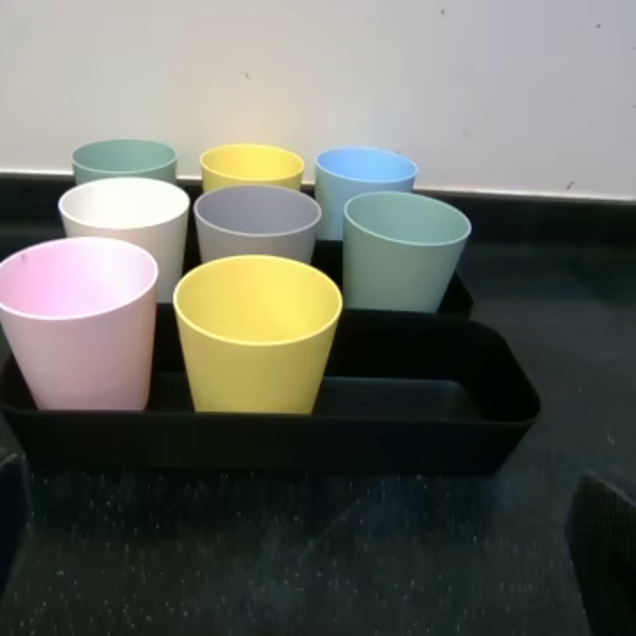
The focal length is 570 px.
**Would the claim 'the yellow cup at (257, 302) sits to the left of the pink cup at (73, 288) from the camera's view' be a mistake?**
yes

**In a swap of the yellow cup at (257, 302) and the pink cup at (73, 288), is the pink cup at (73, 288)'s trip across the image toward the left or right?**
right

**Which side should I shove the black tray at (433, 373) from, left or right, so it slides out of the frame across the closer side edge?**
left

